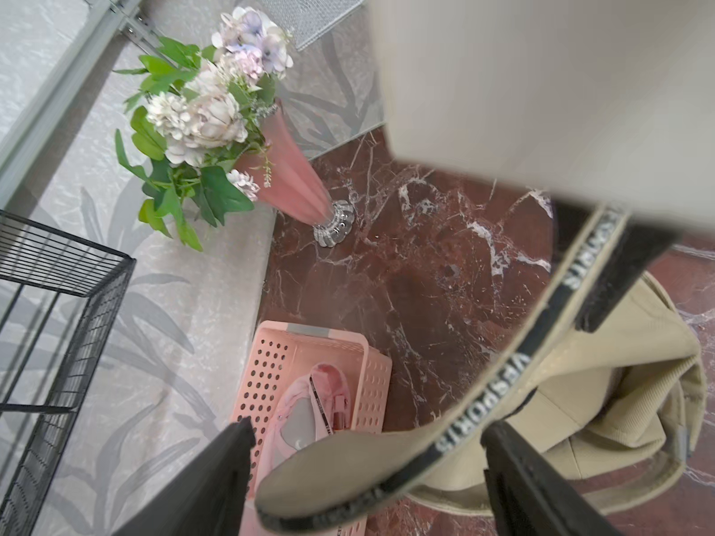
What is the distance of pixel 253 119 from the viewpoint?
1.053ft

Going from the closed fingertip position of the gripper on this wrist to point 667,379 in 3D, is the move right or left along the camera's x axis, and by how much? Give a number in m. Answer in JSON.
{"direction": "right", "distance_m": 0.156}

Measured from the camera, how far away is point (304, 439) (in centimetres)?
39.4

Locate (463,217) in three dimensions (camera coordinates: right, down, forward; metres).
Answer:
(0.155, -0.068, 0.433)

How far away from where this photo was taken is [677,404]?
162 mm

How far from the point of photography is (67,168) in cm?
44.9

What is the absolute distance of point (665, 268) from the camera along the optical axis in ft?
0.938

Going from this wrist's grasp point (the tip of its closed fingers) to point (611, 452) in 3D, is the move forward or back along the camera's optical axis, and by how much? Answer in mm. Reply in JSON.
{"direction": "forward", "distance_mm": 87}

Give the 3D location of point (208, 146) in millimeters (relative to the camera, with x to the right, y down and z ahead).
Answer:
(-157, -121, 324)

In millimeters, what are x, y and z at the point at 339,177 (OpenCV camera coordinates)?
(-37, -177, 632)

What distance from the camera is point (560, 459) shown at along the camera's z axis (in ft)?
0.636

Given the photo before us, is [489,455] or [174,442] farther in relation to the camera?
[174,442]

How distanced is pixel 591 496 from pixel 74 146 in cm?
71.3

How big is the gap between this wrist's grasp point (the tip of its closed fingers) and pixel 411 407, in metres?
0.313

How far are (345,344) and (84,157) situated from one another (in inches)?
18.71

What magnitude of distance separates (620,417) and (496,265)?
0.229 meters

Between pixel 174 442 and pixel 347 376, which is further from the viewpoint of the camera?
pixel 174 442

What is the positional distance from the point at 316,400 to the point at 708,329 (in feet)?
1.258

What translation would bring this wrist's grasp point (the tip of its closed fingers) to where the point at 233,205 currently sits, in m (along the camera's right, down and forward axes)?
(-0.135, -0.112, 0.231)

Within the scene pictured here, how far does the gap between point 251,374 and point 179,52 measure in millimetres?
420

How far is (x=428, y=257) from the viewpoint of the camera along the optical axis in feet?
1.450

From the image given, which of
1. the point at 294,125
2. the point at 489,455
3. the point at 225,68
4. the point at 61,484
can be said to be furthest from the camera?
the point at 294,125

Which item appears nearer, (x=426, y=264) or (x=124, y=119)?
(x=426, y=264)

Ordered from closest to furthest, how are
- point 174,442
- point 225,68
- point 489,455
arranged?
point 489,455
point 225,68
point 174,442

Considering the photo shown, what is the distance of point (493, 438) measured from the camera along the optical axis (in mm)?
87

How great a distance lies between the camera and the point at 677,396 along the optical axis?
161mm

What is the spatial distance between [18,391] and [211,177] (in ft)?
1.092
